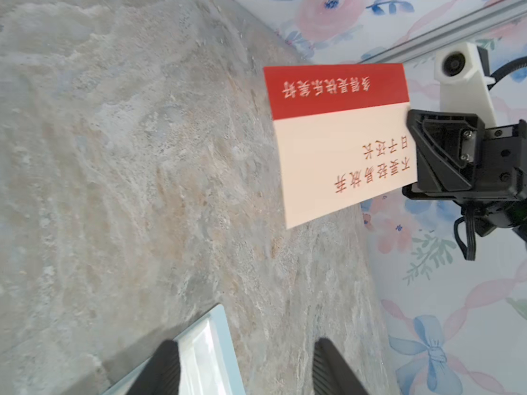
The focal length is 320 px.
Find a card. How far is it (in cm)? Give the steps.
Location: (344, 139)
Opposite edges: (333, 65), (353, 203)
Span in pixels = √((353 - 333)² + (203 - 65)²) = 139 px
Real span ≈ 9.1 cm
Depth = focal length · real span / span in pixels = 320 · 9.1 / 139 = 20.9 cm
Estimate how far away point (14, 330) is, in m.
0.158
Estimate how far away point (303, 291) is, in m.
0.398
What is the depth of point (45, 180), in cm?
18.4
